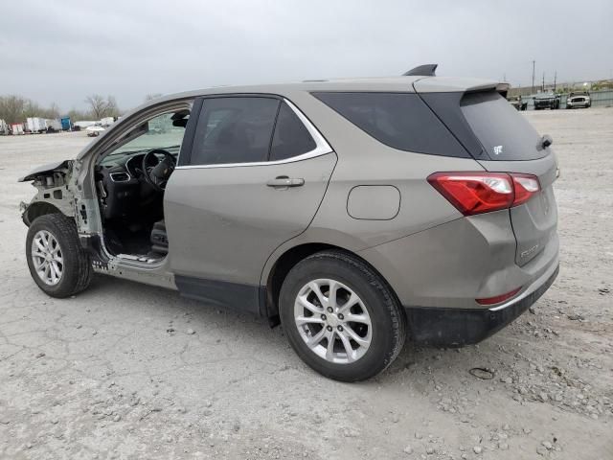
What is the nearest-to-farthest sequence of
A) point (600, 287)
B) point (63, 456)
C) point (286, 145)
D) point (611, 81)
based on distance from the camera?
point (63, 456), point (286, 145), point (600, 287), point (611, 81)

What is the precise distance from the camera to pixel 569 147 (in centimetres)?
1446

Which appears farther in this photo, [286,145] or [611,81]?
[611,81]

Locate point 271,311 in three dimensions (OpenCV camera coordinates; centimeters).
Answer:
(-23, 54, 341)

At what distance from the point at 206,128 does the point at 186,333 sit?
1.55m

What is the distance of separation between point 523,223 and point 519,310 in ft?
1.53

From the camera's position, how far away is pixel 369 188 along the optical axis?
278cm

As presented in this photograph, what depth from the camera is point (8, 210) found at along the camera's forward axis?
9203mm

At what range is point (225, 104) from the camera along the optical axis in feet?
11.7

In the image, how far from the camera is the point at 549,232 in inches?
121

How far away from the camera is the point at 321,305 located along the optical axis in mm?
3104

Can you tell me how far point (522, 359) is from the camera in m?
3.29

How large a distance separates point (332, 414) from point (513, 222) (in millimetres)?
1411

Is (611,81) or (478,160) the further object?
(611,81)

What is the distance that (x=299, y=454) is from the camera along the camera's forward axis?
8.32ft

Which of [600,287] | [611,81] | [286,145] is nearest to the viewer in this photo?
[286,145]

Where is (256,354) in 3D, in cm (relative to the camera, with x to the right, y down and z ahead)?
(-35, 86, 357)

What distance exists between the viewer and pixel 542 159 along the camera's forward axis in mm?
3008

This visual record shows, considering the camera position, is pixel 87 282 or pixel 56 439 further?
pixel 87 282

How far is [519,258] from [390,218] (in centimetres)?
71

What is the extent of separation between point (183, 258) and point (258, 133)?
1.06m

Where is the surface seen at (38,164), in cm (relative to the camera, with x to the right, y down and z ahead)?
(-999, -245, 1923)

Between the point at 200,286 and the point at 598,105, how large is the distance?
48.5 metres
